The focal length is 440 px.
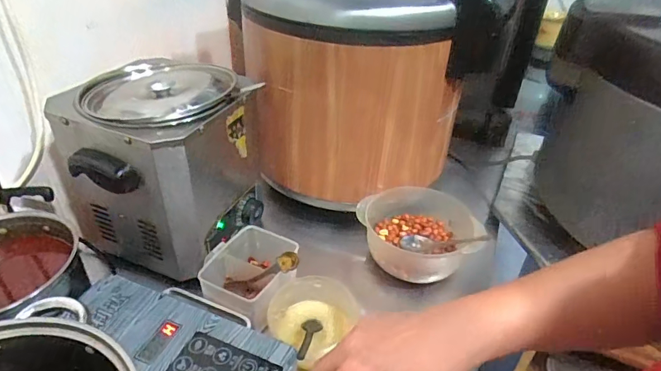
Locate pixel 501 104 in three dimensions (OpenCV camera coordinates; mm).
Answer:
(417, -199, 1076)

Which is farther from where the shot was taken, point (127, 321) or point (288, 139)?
point (288, 139)

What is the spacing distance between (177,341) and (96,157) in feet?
0.799

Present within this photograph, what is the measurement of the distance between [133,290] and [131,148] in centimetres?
18.2

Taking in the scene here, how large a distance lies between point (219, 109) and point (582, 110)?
512 millimetres

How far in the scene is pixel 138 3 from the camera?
972mm

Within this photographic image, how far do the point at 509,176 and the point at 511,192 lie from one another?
0.161 feet

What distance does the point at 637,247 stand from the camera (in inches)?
13.49

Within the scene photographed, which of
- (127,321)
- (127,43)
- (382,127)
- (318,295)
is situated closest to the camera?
(127,321)

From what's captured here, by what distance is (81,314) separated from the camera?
402 mm

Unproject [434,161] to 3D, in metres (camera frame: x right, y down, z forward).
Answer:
(0.176, -0.041, 0.749)

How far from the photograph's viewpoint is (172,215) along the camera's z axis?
1.915 ft

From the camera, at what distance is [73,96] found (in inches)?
22.84

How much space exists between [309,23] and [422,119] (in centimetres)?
23.6

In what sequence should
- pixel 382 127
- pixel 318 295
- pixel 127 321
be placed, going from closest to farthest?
pixel 127 321, pixel 318 295, pixel 382 127

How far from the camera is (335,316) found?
0.604 m

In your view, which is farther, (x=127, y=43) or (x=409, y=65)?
(x=127, y=43)

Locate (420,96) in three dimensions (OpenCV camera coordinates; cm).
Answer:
(13.5, -13.5, 66.4)

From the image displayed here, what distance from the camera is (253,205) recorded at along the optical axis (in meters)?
0.683

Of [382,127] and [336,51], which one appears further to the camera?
[382,127]

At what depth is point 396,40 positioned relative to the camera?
57.8 cm

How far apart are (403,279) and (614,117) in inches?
14.28

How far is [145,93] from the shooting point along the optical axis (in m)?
0.593
